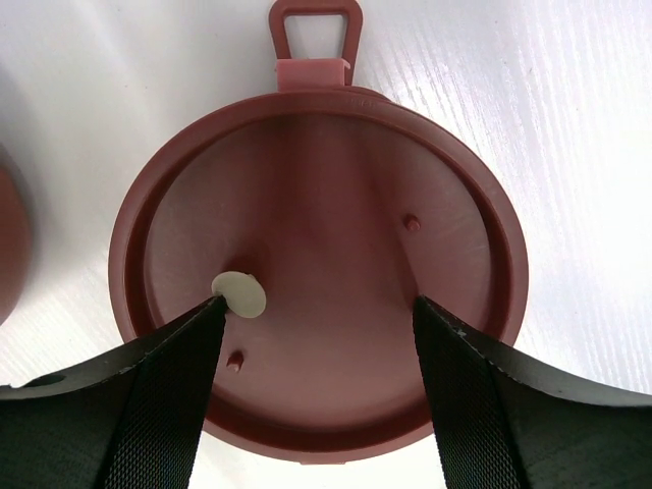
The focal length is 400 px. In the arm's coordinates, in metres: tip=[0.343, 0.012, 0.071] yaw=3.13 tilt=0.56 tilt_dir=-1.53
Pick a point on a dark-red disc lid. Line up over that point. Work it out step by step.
Dark-red disc lid: at (336, 196)
Spot straight below the gripper: (316, 302)
Gap right in the picture ≈ 0.007 m
Gap up in the picture ≈ 0.040 m
Picture right, in the arm's axes = (cos(yaw), sin(yaw)) = (cos(3.13), sin(3.13)) = (-1.000, 0.012)
Picture up, in the arm's axes = (-sin(yaw), cos(yaw)) = (-0.012, -1.000)
Move = gap right * picture right + gap up * picture up = 0.007 * (-1.000, 0.012) + 0.040 * (-0.012, -1.000) = (-0.007, -0.040) m
Target = tip + move = (0.343, 0.012) + (-0.007, -0.040) = (0.336, -0.028) m
Distance to move = sqrt((-0.007)^2 + (-0.040)^2) = 0.041 m
Lined up already (within 0.02 m)? 0.041 >= 0.02, so no
